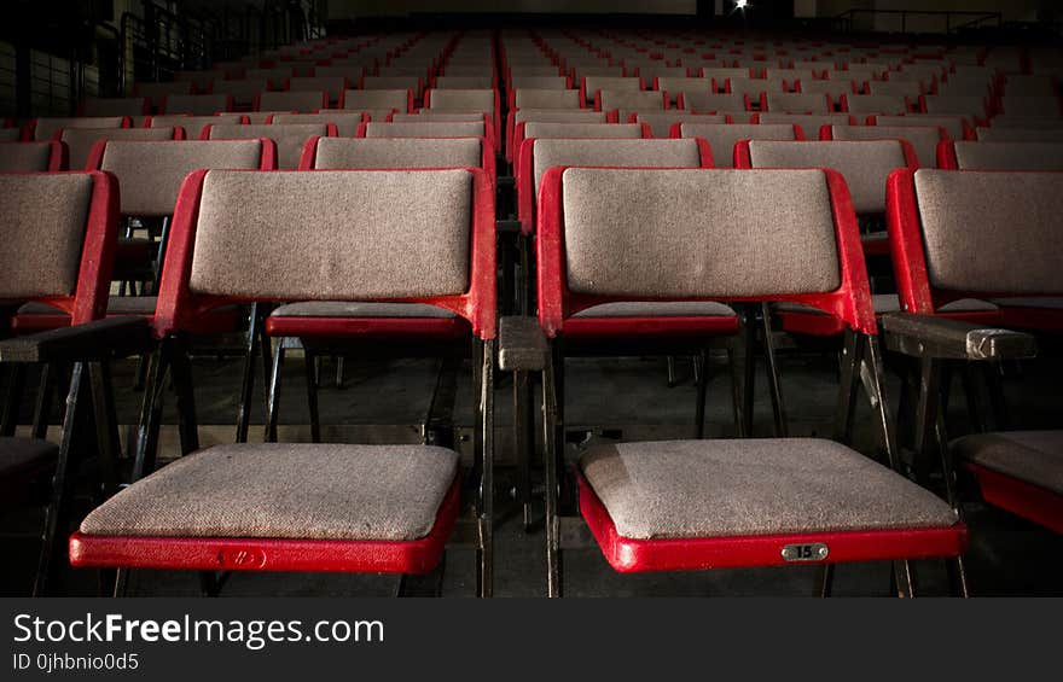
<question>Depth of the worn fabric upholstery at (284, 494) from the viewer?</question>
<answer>About 985 mm.</answer>
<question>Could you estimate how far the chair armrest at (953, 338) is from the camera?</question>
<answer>About 1022 mm.</answer>
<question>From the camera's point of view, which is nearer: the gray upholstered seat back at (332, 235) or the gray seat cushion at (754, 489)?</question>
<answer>The gray seat cushion.</answer>
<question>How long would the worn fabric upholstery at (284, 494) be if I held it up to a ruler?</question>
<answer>About 411 mm.</answer>
